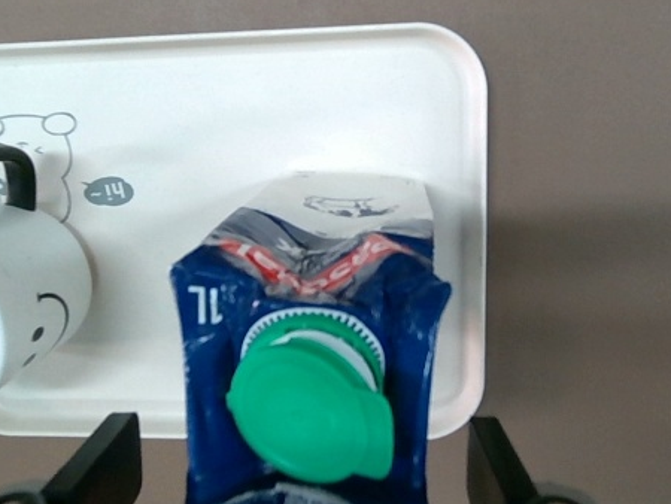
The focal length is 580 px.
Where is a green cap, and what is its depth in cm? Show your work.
Position in the image: (303, 406)
Endpoints: (240, 361), (388, 472)
Size in pixels = √((388 − 240)² + (472 − 361)²) = 185 px
Real size ≈ 3.7 cm
Depth = focal length × real size ÷ size in pixels = 580 × 3.7 ÷ 185 = 11.6 cm
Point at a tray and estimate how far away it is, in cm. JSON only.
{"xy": [151, 134], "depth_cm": 31.0}
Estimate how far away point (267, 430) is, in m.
0.116
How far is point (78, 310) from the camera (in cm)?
31.3
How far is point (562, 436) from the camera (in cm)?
32.3
